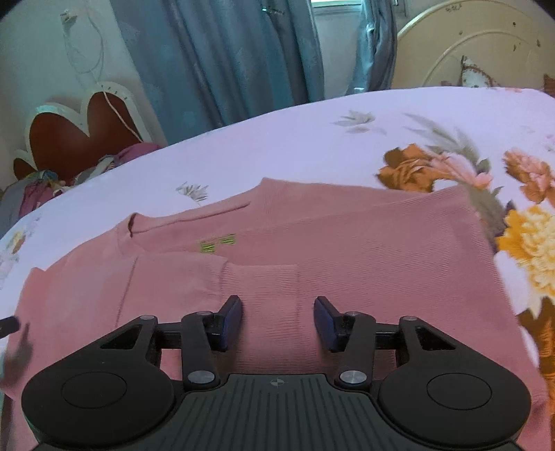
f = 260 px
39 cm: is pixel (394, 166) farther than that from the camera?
No.
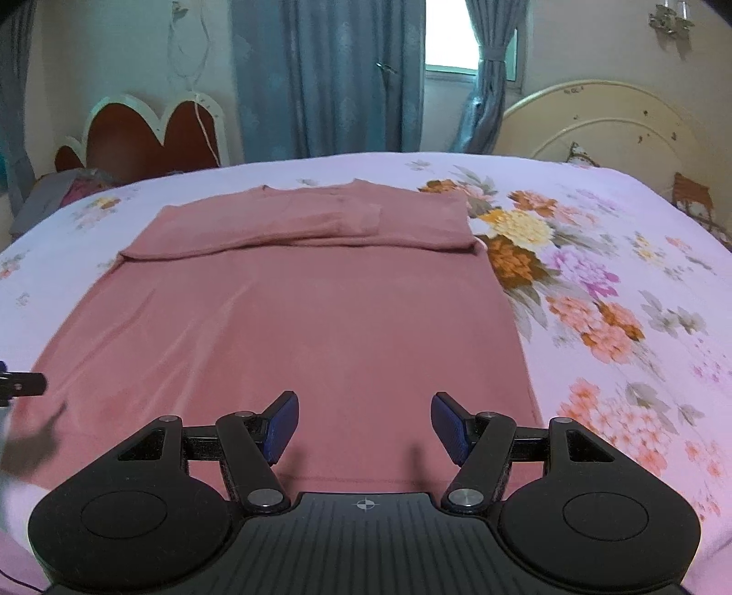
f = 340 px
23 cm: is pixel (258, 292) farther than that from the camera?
Yes.
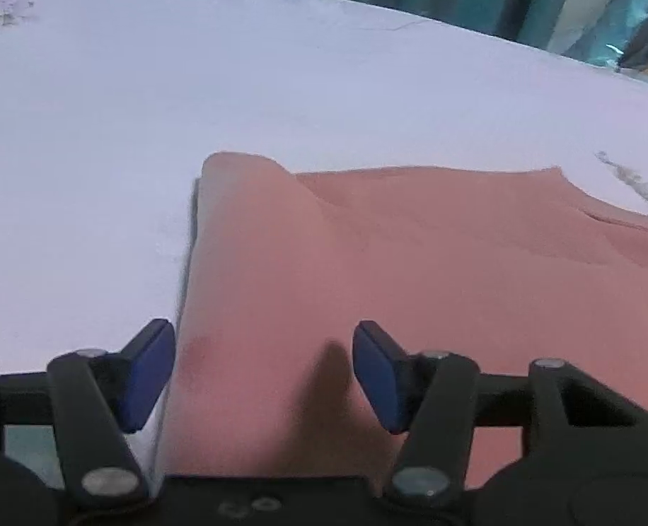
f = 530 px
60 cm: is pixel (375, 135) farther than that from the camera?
No.
